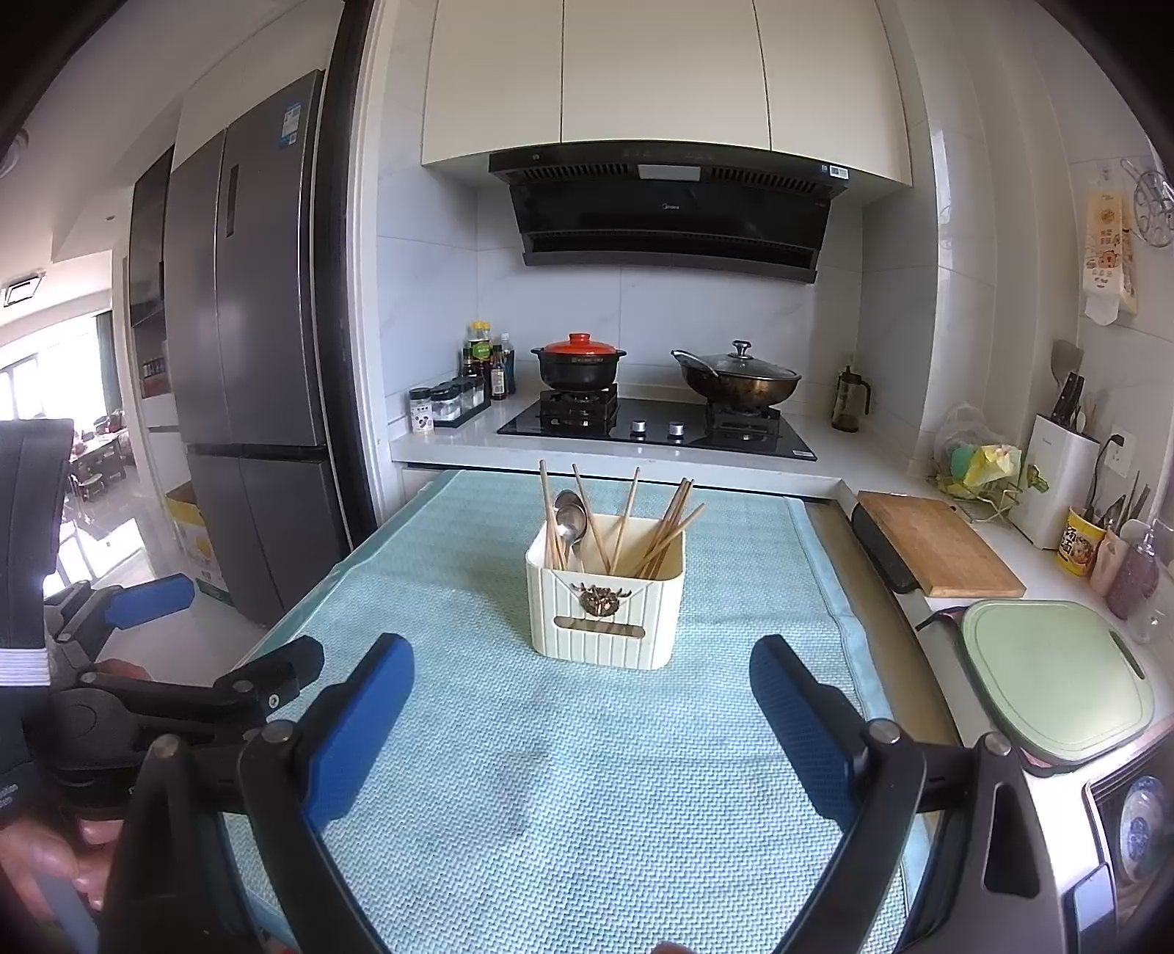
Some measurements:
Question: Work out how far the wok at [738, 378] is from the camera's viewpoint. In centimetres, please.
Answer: 98.1 centimetres

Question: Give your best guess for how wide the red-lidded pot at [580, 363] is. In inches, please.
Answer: 8.2 inches

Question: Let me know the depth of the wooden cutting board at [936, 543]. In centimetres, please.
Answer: 55.5 centimetres

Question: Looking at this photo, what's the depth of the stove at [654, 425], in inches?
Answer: 44.3 inches

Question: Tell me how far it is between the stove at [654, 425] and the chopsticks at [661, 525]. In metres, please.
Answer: 0.637 metres

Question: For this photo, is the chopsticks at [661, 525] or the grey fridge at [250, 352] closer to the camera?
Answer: the chopsticks

